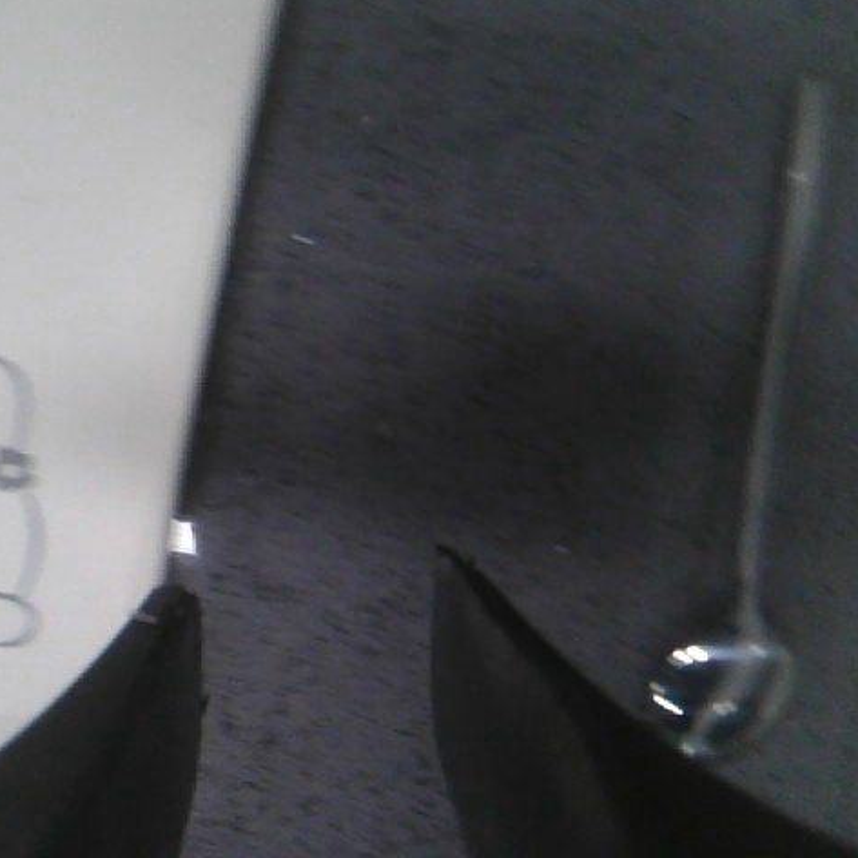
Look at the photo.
To line up with the spoon at 719,690, the gripper must shift right.
Moving straight along its axis, the tool tip reaches the level of the spoon at 719,690 after 3.9 in.
